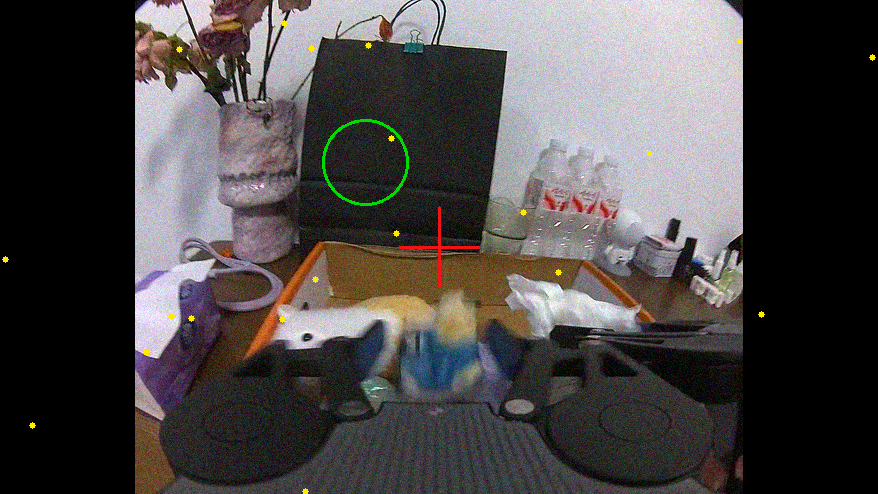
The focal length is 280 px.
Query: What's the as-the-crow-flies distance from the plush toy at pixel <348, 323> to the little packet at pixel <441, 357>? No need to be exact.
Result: 7 centimetres.
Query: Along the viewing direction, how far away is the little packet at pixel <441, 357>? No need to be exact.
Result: 12 centimetres.
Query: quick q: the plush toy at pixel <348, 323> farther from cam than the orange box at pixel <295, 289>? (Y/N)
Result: N.
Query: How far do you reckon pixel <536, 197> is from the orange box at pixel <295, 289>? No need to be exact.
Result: 40 centimetres.
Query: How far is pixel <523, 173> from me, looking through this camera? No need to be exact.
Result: 48 centimetres.
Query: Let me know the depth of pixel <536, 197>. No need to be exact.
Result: 46 centimetres.
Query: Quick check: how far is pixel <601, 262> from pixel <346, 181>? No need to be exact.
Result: 51 centimetres.
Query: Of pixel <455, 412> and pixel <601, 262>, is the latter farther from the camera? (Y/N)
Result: Y.
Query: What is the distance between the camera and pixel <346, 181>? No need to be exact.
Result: 35 centimetres.
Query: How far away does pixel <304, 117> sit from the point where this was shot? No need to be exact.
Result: 38 centimetres.
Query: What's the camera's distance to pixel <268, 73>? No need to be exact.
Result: 35 centimetres.
